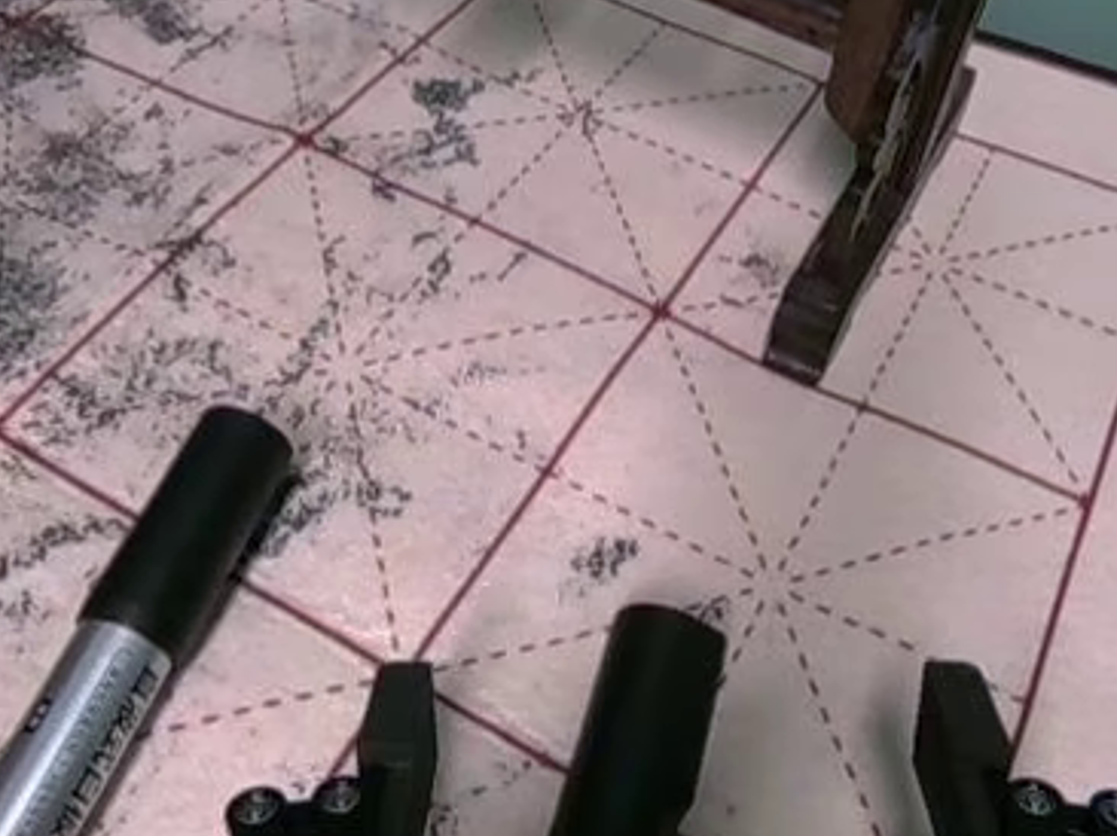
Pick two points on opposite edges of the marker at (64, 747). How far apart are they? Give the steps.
Real span ≈ 1.6 cm
Edge pixels: (23, 723), (112, 776)
Apparent span = √((112 − 23)² + (776 − 723)²) = 104 px
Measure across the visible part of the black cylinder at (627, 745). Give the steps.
Real span ≈ 1.9 cm
Edge pixels: (582, 732), (699, 767)
Apparent span = √((699 − 582)² + (767 − 732)²) = 122 px
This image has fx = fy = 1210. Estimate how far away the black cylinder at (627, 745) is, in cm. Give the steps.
Distance from the camera = focal length × real span / apparent span = 1210 × 1.9 / 122 = 18.8 cm
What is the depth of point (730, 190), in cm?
29.7
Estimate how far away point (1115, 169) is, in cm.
31.1
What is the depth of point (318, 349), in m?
0.256
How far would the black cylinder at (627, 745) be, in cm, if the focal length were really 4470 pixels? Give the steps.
Distance from the camera = focal length × real span / apparent span = 4470 × 1.9 / 122 = 69.6 cm
